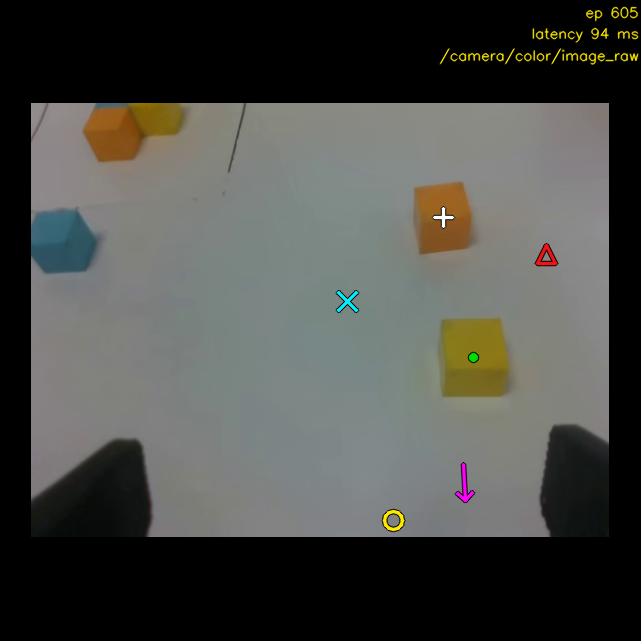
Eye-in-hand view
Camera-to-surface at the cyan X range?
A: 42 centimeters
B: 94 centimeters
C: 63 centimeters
A: 42 centimeters
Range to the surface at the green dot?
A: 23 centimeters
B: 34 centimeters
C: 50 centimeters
B: 34 centimeters
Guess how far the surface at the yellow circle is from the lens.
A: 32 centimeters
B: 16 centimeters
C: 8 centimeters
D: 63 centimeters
A: 32 centimeters
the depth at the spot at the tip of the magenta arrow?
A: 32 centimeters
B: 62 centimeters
A: 32 centimeters
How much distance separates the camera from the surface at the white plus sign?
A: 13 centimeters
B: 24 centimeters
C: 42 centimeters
C: 42 centimeters
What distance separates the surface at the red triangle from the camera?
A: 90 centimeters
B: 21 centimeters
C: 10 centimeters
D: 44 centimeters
D: 44 centimeters
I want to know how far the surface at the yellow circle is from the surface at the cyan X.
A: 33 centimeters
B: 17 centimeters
B: 17 centimeters
